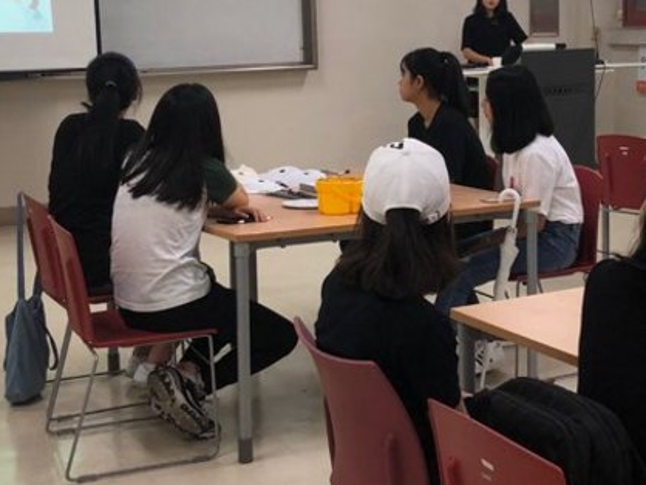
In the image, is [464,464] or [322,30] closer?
[464,464]

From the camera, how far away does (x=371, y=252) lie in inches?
95.3

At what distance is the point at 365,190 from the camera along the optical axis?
257 cm

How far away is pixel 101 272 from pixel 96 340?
1.74 ft

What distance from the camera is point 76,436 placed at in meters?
3.89

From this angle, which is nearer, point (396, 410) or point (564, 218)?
point (396, 410)

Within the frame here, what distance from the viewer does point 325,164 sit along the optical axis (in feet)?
29.7

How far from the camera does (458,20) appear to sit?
9.30m

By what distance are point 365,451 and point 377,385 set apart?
0.20 meters

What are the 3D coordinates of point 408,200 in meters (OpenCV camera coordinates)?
(0.18, -0.09, 2.49)

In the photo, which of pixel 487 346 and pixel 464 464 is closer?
pixel 464 464

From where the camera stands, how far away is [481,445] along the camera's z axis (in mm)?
1760

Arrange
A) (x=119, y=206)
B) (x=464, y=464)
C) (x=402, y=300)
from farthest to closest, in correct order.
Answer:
(x=119, y=206) > (x=402, y=300) > (x=464, y=464)

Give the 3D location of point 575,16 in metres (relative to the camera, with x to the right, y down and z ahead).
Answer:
(2.12, -1.91, 9.88)

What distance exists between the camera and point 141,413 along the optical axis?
432cm

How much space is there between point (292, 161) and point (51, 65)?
2.07 meters

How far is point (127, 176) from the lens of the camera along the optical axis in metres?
3.83

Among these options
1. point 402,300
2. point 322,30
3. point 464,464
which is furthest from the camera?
point 322,30

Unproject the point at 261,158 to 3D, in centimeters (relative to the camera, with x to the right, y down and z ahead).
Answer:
(-43, -61, 877)

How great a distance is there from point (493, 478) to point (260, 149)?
7.13 m

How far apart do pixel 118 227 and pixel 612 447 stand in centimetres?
236

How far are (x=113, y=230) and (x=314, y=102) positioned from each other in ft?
17.2

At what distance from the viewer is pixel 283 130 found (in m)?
8.84
